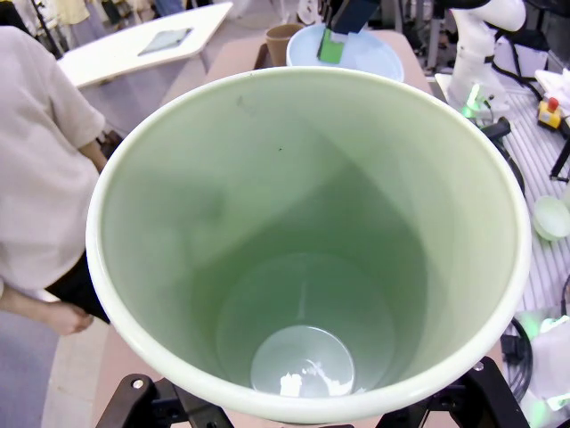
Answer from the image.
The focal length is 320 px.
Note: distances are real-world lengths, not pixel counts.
distance from pixel 209,18 to pixel 528,323 is roughly 156.6 cm
The distance from pixel 537,139 to pixel 532,374 is 70.9 cm.
In this image, the depth of pixel 145,34 is roughly 129.0 cm.
How much farther pixel 85,407 is than pixel 528,323 from the camera: 68.0 cm.
Checking pixel 537,139 against pixel 209,18, the farther from the camera turns out to be pixel 209,18.
Pixel 200,28 has a depth from the camera of 116.8 cm.
The camera's distance to pixel 532,374 comes out to 39.7 cm.
